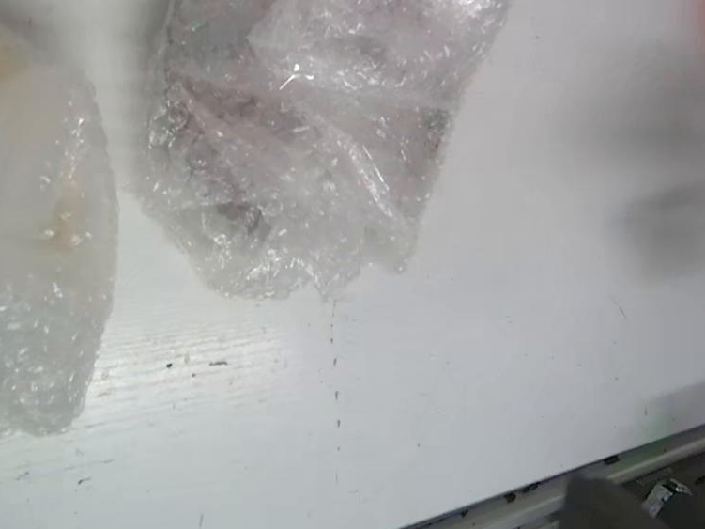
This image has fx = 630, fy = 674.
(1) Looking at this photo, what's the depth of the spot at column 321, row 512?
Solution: 37.7 cm
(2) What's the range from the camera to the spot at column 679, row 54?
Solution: 47.1 cm
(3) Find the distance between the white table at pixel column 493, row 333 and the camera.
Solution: 42.3 cm
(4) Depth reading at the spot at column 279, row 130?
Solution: 26.3 cm
